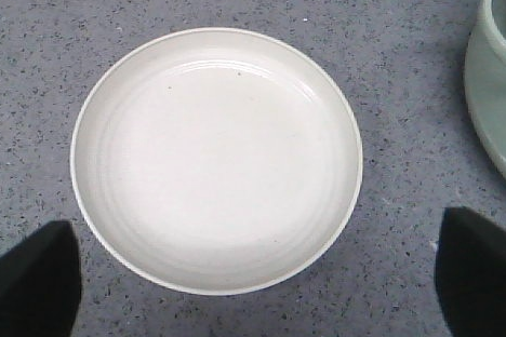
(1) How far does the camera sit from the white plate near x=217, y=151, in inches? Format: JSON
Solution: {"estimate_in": 14.8}
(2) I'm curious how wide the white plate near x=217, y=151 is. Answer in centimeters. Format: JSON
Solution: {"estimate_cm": 19.0}
